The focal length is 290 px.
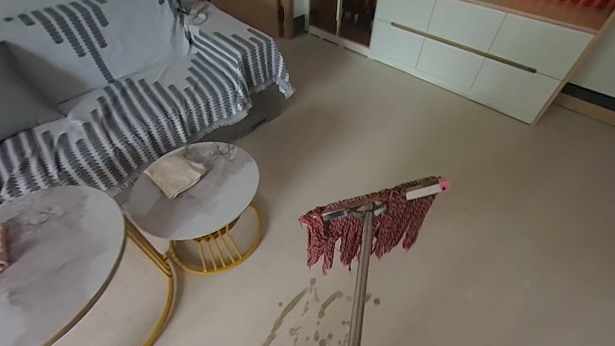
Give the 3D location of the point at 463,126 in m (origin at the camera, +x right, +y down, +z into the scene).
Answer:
(0.988, -0.292, 1.821)

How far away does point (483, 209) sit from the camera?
61.40 inches

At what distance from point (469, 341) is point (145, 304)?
1.324 metres

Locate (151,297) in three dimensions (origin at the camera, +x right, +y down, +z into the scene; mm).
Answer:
(-641, 512, 1181)

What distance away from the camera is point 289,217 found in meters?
1.394

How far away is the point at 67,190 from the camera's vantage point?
1.016 m

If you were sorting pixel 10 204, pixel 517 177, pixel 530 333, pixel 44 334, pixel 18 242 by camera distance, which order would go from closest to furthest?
pixel 44 334, pixel 18 242, pixel 10 204, pixel 530 333, pixel 517 177

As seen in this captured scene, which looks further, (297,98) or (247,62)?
(297,98)

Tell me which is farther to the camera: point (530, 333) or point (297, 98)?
point (297, 98)

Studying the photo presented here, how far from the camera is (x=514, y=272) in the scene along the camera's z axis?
1.275 metres

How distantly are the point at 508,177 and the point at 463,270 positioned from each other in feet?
2.222

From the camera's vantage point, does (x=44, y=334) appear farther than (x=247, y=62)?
No

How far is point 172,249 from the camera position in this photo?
1.319 meters

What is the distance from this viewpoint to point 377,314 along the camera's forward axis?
44.83 inches

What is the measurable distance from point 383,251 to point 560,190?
1191 millimetres

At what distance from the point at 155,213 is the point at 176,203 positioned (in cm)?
7.7

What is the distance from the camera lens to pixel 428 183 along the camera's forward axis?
77.4 centimetres

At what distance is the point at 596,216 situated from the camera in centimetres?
137.4

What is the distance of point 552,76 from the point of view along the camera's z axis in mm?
1717

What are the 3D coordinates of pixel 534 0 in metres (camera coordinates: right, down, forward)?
(1.468, -1.111, 1.856)

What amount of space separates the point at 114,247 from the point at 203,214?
283 mm

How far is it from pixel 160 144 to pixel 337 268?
1.026 m

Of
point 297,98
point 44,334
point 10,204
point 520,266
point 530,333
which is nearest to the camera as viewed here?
point 44,334
